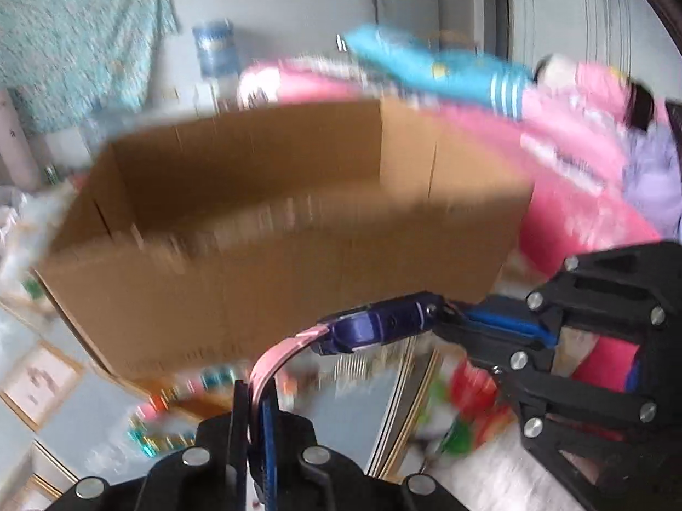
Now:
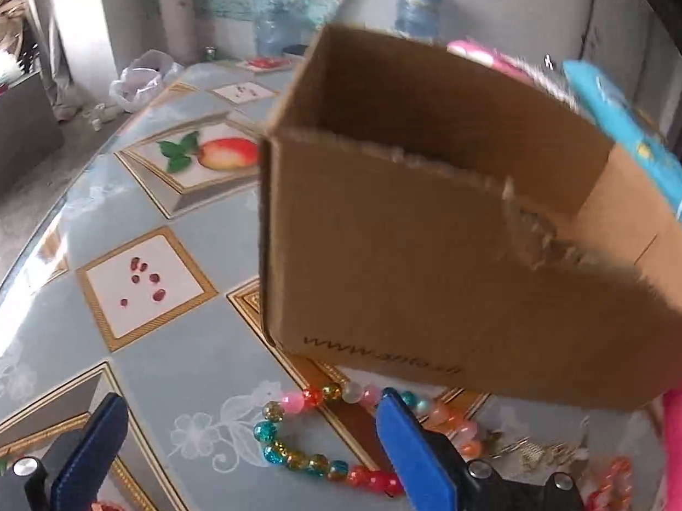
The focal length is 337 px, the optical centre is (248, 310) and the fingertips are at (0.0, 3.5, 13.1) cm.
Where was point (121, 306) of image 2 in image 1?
[32, 402]
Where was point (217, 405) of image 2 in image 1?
[105, 434]
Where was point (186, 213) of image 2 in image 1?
[51, 325]
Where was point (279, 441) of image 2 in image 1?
[147, 437]
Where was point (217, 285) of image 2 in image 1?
[83, 363]
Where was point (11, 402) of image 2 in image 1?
out of view
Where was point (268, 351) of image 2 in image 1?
[121, 388]
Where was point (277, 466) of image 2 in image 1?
[152, 453]
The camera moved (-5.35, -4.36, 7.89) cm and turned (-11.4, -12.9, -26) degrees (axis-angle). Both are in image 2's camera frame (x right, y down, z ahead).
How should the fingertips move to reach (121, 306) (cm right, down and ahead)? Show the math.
Same point in image 1: (32, 402)
Lens distortion: large, but it mostly cancels out here
Without the rotation = (32, 402) rotated by (11.4, 12.9, 26) degrees = (124, 253)
Disparity in y = 253 - 306 = -53 px
Pixels from centre = 253 - 310 = -57 px
Depth = (focal length × move down - pixels from centre × move ahead) / disparity = (337 × (-4.36) - (-57) × 7.89) / (-53) = (-1469.32 - (-449.73)) / (-53) = -1019.59 / (-53) = 19.2 cm
Right of the camera ≈ -7.6 cm
Down from the camera ≈ -0.3 cm
From the fingertips = (right, down, depth) - fingertips = (-7.6, -0.3, 19.2) - (0.0, 3.5, 13.1) = (-7.6, -3.8, 6.1) cm
Between the fingers? no
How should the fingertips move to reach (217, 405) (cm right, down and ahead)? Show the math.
Same point in image 1: (105, 434)
Lens distortion: large, but it mostly cancels out here
Without the rotation = (105, 434) rotated by (11.4, 12.9, 26) degrees = (168, 308)
Disparity in y = 308 - 405 = -97 px
Pixels from centre = 308 - 310 = -2 px
Depth = (focal length × move down - pixels from centre × move ahead) / disparity = (337 × (-4.36) - (-2) × 7.89) / (-97) = (-1469.32 - (-15.78)) / (-97) = -1453.54 / (-97) = 15.0 cm
Right of the camera = (x - centre x) × depth / focal length = (217 - 248) × 15.0 / 337 = -1.4 cm
Down from the camera = (y - centre y) × depth / focal length = (405 - 310) × 15.0 / 337 = 4.2 cm
From the fingertips = (right, down, depth) - fingertips = (-1.4, 4.2, 15.0) - (0.0, 3.5, 13.1) = (-1.4, 0.7, 1.9) cm
Between the fingers? no
